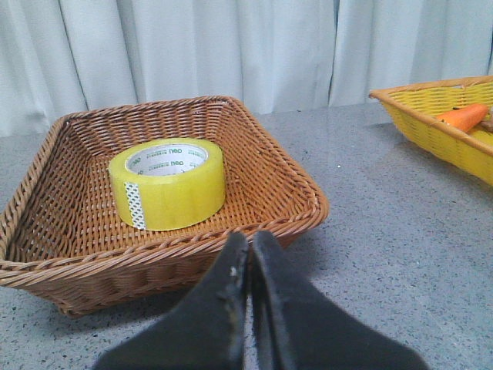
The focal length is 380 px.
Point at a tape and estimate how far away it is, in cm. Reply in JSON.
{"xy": [166, 180], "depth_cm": 33.3}
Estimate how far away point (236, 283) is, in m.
0.08
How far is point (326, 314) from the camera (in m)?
0.07
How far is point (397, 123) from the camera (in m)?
0.54
